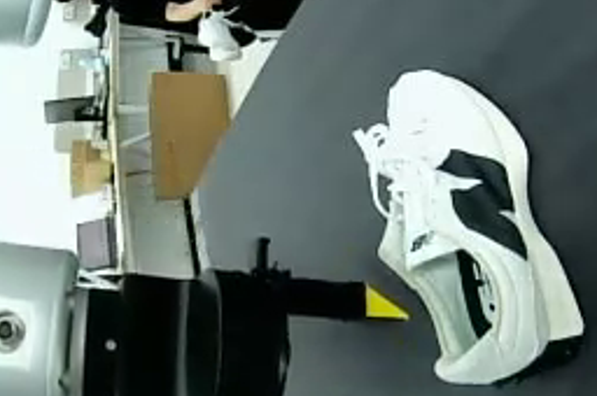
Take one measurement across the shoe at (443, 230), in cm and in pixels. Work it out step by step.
Physical size ≈ 13.1 cm
Edge pixels: (378, 252), (528, 202)
Size in the image = sqrt((528 - 378)^2 + (252 - 202)^2) = 158 px
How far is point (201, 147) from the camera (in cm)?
297.5
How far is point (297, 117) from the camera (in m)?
0.717
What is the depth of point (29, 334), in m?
0.176
